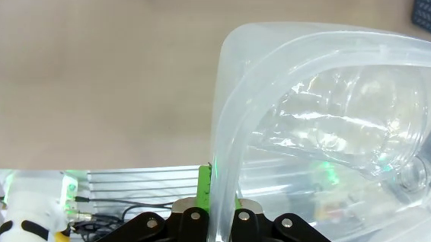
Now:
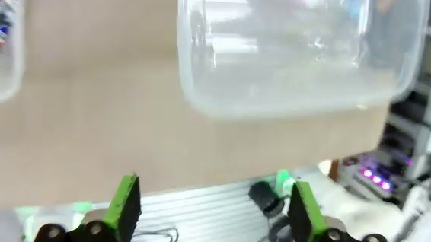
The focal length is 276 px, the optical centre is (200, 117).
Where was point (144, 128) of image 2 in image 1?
[167, 76]
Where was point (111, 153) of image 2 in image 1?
[115, 107]
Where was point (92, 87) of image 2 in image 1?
[97, 8]
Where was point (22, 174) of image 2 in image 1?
out of view
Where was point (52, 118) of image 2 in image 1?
[36, 51]
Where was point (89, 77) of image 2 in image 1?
out of view
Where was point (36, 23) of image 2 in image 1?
out of view
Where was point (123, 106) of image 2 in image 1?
[141, 42]
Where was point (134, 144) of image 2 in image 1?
[149, 98]
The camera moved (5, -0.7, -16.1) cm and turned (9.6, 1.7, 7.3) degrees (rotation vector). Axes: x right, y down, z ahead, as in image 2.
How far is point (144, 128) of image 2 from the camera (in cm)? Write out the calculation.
In image 1: (167, 76)
Lens distortion: small
Without the rotation = (167, 76) rotated by (-9.6, -1.7, -7.3) degrees = (157, 127)
Disparity in x = 157 − 144 = 13 px
Pixels from centre = 157 − 200 = -43 px
Depth = (focal length × move right − pixels from centre × move ahead) / disparity = (276 × 5 − (-43) × (-16.1)) / 13 = (1380 − 692.3) / 13 = 687.7 / 13 = 52.9 cm
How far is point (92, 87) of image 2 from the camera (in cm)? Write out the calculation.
In image 1: (97, 8)
Lens distortion: too large to triangulate
Estimated depth ≈ 46.5 cm
